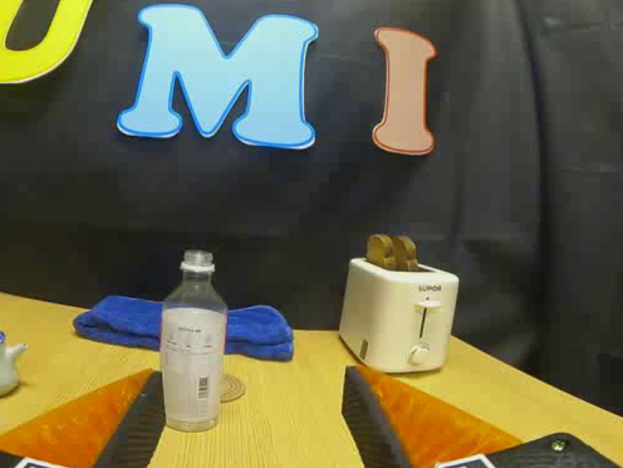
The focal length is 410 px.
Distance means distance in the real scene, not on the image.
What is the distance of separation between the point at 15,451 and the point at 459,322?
85.5 cm

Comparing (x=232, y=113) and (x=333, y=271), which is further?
(x=333, y=271)

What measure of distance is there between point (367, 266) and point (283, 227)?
0.602 ft

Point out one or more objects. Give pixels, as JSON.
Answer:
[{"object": "water bottle", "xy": [194, 342]}]

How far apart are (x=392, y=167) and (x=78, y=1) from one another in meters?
0.750

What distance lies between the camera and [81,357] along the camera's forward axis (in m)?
0.434

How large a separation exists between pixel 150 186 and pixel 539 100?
0.868 m

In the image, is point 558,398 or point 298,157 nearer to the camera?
point 558,398

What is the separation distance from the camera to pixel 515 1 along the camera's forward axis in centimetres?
80.4

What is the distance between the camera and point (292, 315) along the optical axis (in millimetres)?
734

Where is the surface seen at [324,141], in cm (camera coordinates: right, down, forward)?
(2.7, -19.2, 72.1)

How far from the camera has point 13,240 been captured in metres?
0.590

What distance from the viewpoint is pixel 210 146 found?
66.3 centimetres

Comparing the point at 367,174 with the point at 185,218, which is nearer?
the point at 185,218

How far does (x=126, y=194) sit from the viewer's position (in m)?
0.629

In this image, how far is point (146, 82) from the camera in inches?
24.54

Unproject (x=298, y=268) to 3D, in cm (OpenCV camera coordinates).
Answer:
(-2.3, 7.2, 72.9)

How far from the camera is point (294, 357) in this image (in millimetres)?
576
